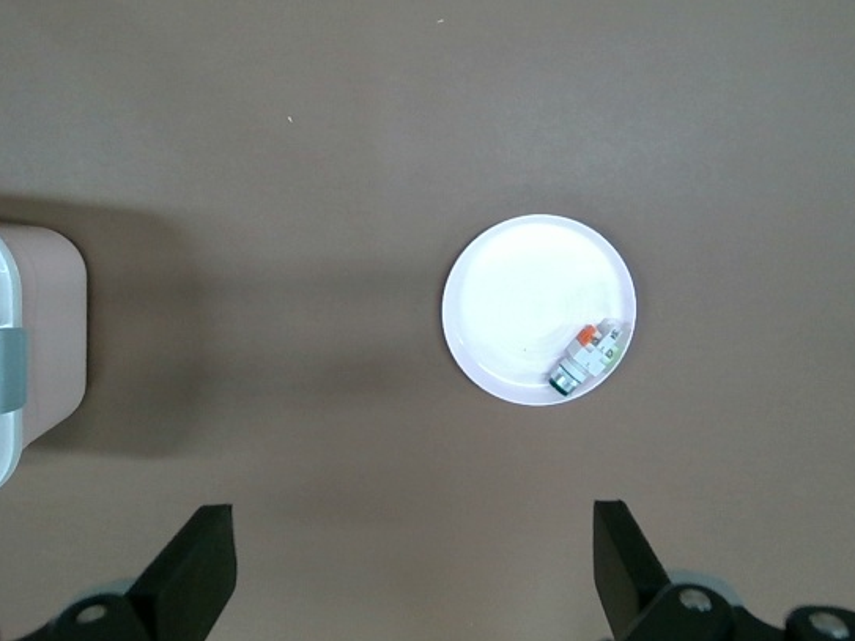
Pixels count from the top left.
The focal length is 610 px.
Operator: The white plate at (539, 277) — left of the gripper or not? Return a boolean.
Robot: False
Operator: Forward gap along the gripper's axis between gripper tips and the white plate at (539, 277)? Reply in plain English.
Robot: The forward distance from the fingertips along the approach axis to the white plate at (539, 277) is 17 in.
